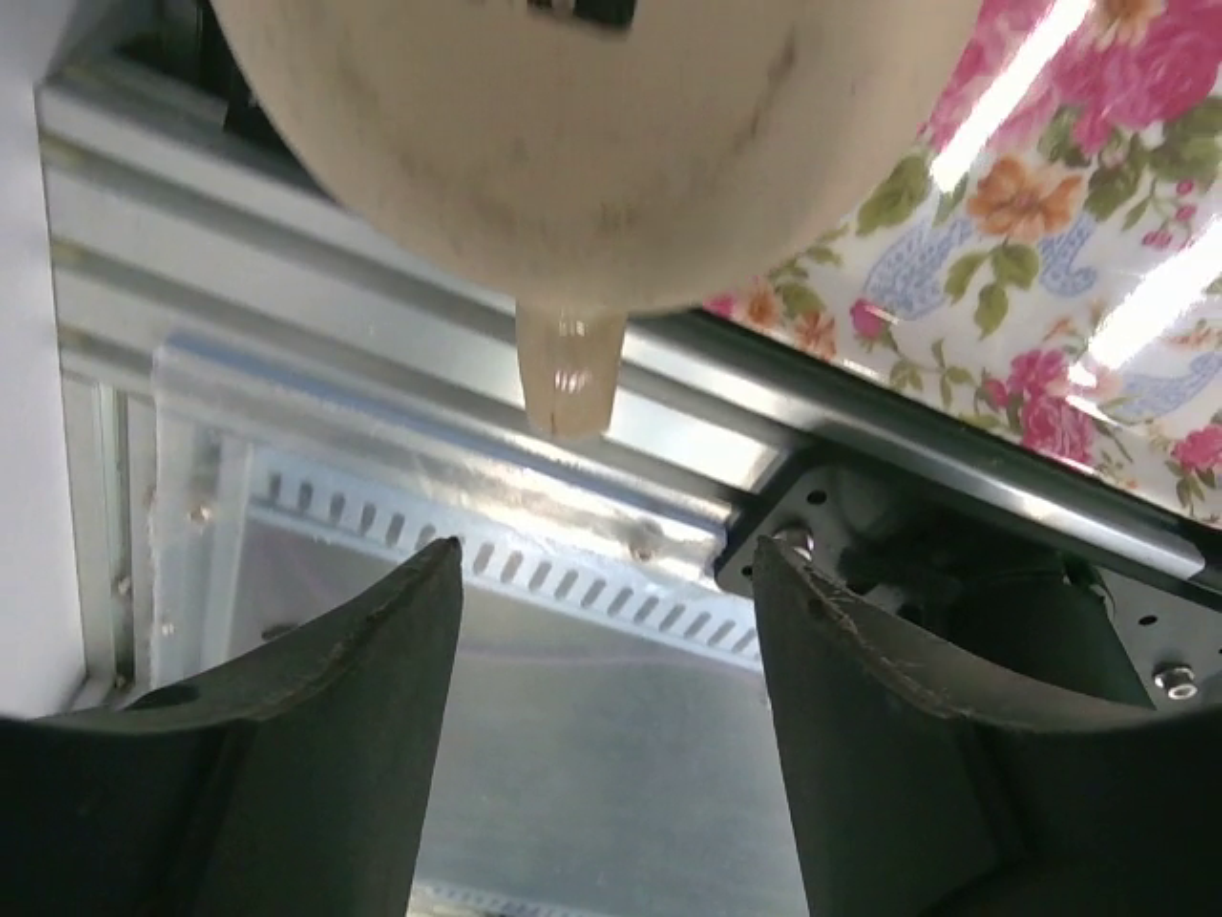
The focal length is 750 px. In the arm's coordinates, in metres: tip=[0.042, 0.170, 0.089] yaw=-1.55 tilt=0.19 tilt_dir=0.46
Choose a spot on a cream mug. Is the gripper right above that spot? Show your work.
Cream mug: pixel (604, 161)
Spot straight below the gripper: (633, 347)
Offset right in the picture ~ 0.003 m
Offset up in the picture ~ 0.083 m
Picture right, in the arm's axes = (cos(yaw), sin(yaw)) = (cos(-1.55), sin(-1.55)) = (0.021, -1.000)
Picture up, in the arm's axes = (-sin(yaw), cos(yaw)) = (1.000, 0.021)
Move = offset right * picture right + offset up * picture up = 0.003 * (0.021, -1.000) + 0.083 * (1.000, 0.021) = (0.083, -0.001) m
Target = tip + move = (0.042, 0.170) + (0.083, -0.001) = (0.125, 0.169) m
Length of the move = sqrt(0.083**2 + (-0.001)**2) = 0.083 m
Lined up (within 0.02 m)? 0.083 >= 0.02, so no
